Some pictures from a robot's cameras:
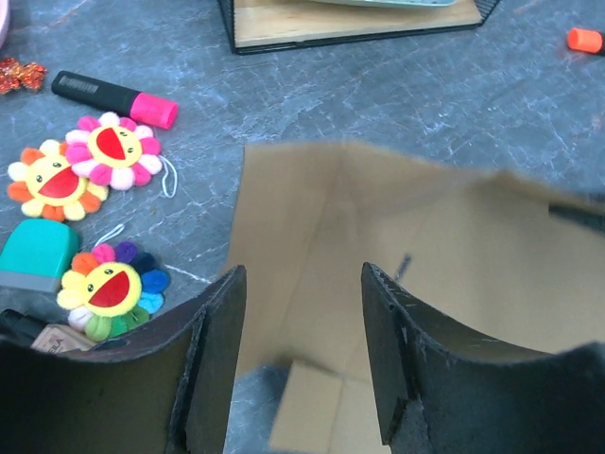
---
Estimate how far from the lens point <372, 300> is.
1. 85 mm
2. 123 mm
2
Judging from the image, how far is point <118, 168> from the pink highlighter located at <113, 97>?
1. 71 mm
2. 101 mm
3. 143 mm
1
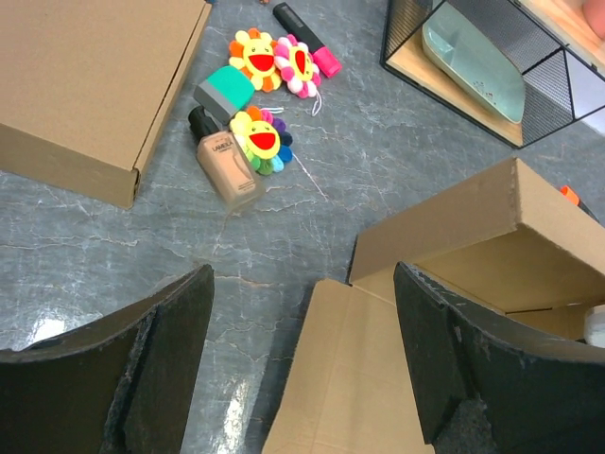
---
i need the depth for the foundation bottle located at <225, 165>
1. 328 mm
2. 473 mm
1
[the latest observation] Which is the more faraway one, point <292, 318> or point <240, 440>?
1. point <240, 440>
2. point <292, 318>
2
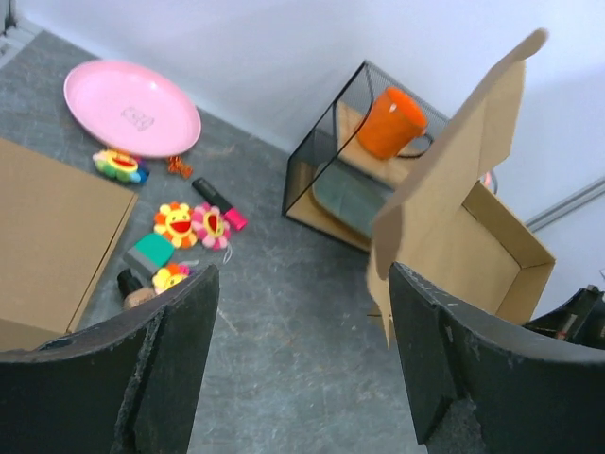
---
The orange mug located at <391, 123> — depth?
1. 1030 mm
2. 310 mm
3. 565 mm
3
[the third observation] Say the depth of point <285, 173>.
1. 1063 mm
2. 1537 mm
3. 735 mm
3
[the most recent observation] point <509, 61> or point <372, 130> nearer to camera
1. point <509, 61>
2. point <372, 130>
1
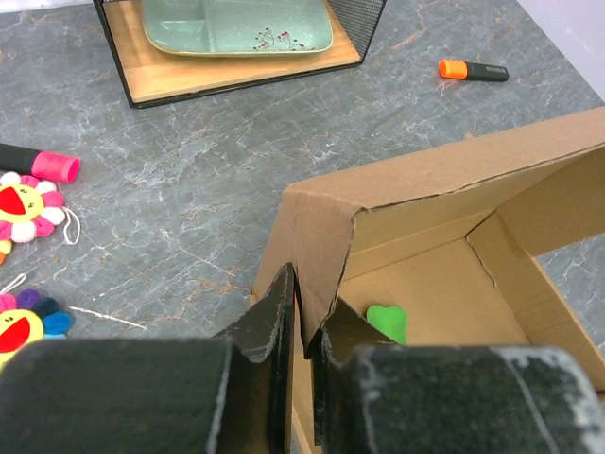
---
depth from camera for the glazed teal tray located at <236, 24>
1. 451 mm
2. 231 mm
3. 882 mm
1
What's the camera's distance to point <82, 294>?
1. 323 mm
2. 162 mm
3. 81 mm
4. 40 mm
1
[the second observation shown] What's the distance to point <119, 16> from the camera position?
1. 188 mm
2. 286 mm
2
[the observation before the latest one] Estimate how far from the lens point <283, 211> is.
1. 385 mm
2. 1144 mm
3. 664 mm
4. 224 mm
3
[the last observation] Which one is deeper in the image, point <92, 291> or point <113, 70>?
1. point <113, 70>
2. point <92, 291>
1
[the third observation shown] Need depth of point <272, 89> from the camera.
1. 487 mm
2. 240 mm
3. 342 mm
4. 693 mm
4
